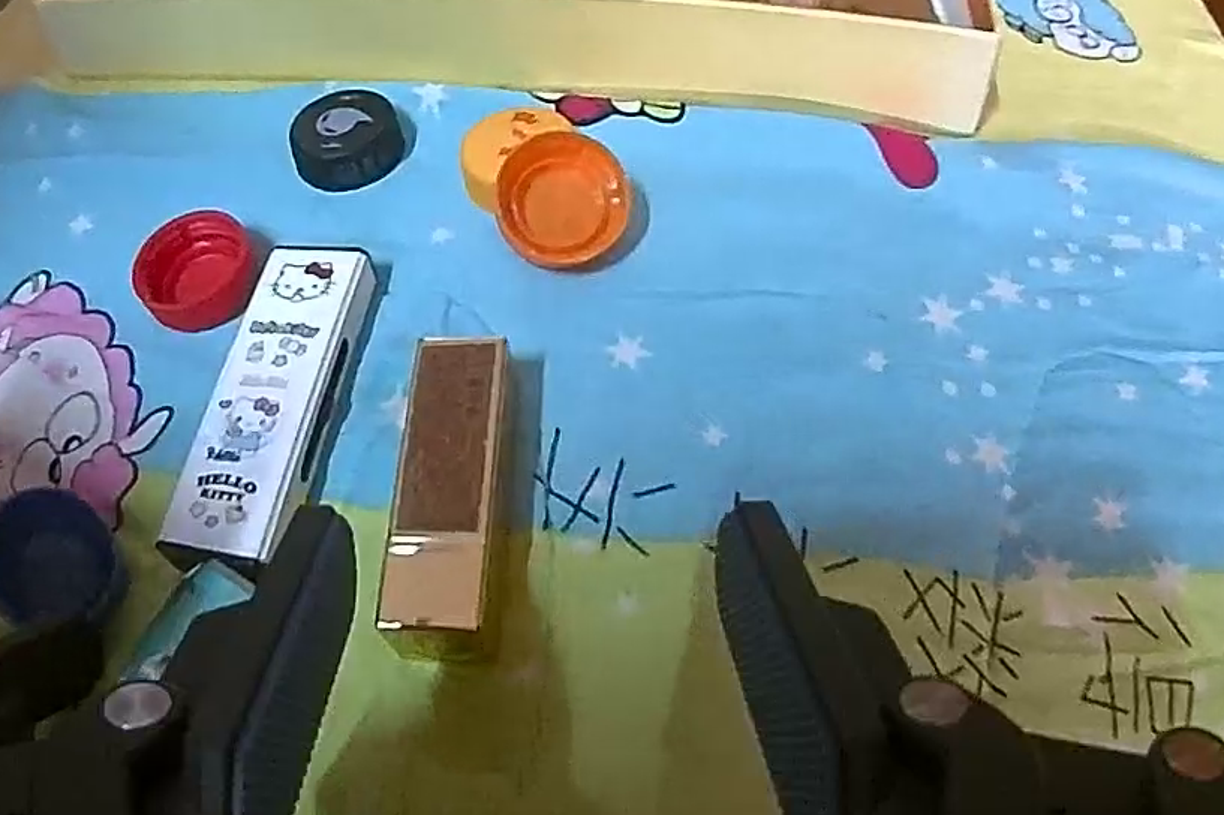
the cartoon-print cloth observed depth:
179 millimeters
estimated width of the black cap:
30 millimeters
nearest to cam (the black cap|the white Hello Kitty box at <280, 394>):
the white Hello Kitty box
